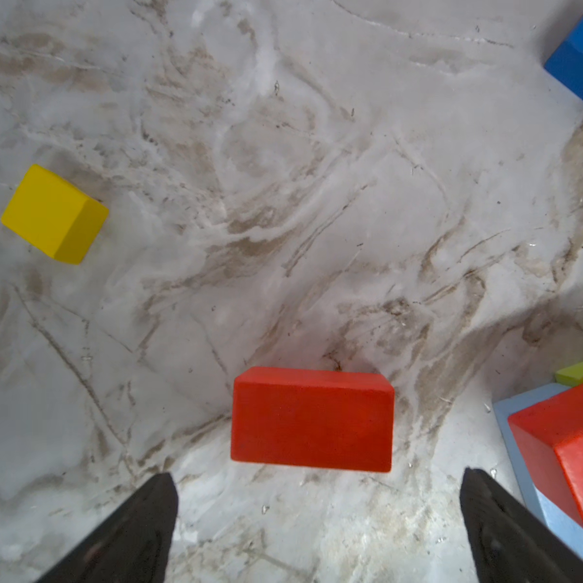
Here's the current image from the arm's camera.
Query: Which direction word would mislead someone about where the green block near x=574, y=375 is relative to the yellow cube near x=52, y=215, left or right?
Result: left
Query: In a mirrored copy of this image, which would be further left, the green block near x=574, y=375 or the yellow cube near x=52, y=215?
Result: the green block
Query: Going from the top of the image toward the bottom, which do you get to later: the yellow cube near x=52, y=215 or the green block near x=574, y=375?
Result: the green block
